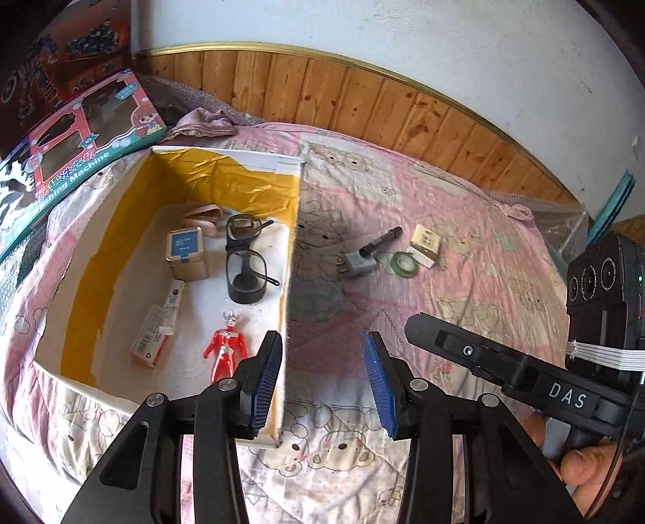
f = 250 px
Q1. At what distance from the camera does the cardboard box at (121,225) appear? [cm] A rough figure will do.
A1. 23cm

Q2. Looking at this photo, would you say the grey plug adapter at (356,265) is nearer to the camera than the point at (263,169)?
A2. no

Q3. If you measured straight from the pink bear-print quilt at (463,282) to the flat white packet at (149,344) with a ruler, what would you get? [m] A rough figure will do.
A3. 0.50m

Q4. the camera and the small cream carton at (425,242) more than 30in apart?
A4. no

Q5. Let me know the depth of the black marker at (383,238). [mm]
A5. 385mm

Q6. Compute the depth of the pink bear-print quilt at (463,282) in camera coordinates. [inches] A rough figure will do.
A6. 16in

